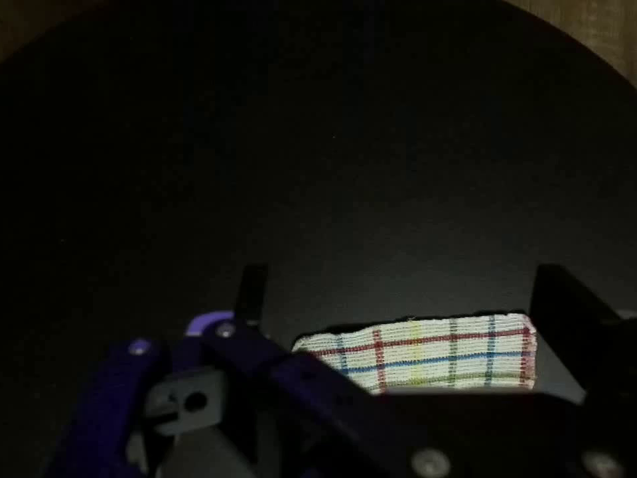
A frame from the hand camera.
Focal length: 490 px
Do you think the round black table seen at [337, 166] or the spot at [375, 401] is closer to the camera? spot at [375, 401]
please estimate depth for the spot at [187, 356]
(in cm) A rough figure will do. 11
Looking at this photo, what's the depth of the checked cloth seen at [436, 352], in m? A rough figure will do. 0.57
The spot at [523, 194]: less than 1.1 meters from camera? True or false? True.
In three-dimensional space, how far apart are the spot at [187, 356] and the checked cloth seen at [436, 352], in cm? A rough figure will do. 49
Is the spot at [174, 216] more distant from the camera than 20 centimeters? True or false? True.
